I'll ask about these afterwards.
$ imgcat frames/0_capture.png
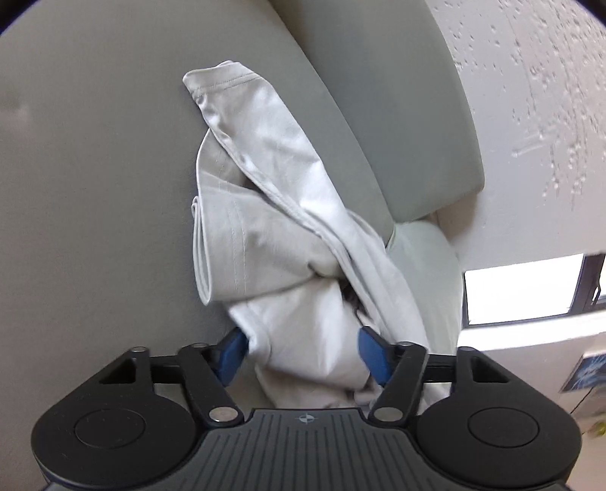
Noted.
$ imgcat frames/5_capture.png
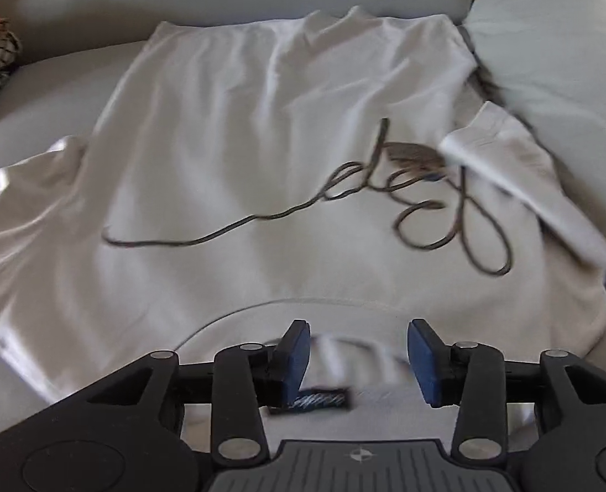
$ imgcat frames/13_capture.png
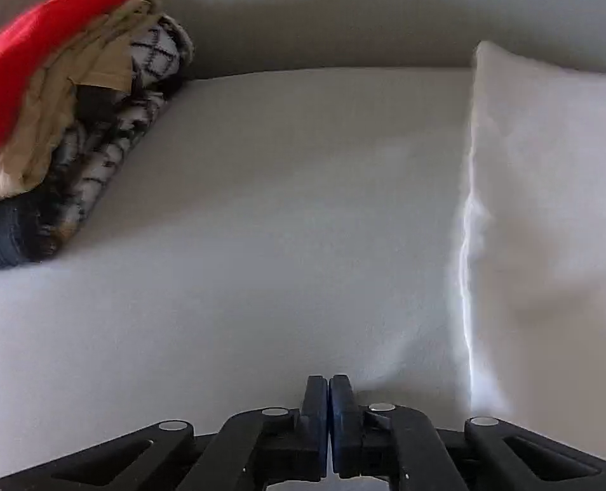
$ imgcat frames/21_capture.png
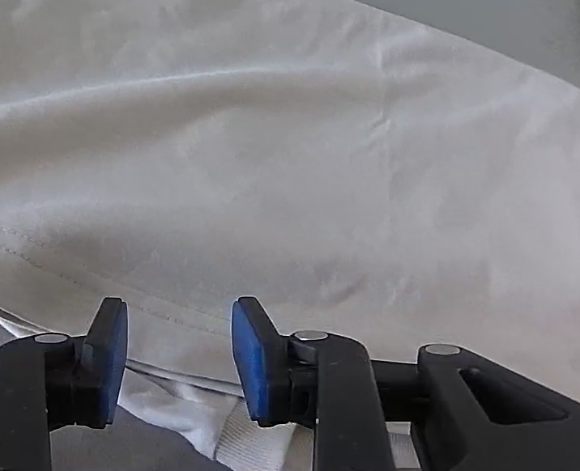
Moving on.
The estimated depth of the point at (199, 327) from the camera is 20 centimetres.
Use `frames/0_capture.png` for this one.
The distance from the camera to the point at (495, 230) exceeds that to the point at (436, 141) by 23 centimetres.
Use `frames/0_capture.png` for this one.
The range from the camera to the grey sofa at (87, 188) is 11 centimetres.
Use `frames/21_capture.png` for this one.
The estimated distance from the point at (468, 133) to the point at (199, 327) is 21 centimetres.
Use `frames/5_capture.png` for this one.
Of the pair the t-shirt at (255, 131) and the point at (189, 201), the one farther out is the t-shirt at (255, 131).
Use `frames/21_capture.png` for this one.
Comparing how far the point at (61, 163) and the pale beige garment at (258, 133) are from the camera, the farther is the pale beige garment at (258, 133).
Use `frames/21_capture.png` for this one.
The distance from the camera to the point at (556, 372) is 24 centimetres.
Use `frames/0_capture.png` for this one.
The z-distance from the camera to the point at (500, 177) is 59 centimetres.
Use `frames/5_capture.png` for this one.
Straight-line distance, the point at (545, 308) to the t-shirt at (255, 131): 27 centimetres.
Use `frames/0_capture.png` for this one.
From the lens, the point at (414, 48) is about 37 centimetres away.
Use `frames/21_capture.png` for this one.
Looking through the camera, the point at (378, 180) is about 28 centimetres away.
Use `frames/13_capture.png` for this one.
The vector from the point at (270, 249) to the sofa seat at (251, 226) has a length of 2 centimetres.
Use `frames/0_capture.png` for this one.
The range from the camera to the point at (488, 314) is 108 centimetres.
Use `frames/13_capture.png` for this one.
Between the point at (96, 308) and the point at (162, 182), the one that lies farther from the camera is the point at (162, 182).
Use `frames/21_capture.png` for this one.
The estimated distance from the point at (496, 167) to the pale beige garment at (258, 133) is 14 centimetres.
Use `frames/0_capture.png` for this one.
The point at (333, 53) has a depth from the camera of 38 centimetres.
